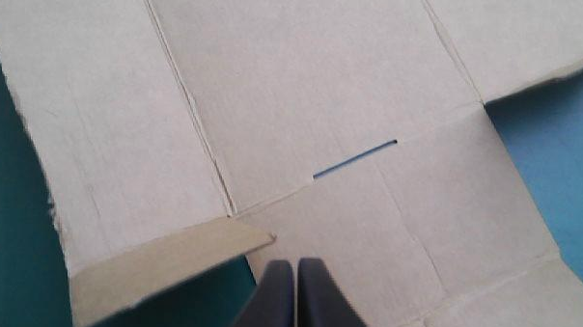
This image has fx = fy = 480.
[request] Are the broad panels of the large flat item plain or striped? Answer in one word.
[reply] Plain
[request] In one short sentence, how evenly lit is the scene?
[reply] The scene is lit fairly evenly, with soft shadows under the raised flaps.
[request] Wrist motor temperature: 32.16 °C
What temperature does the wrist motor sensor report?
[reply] 32.16 °C
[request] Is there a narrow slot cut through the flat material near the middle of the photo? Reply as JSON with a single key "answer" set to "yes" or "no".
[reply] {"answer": "yes"}
[request] Compute the lateral displacement of the box near (323,87) from the center of the fingertips. Measure in metres. Count right as positive.
[reply] +0.022
[request] How much does the wrist need to advance for the fingertips to be even with the box near (323,87) in metres?
[reply] 0.216
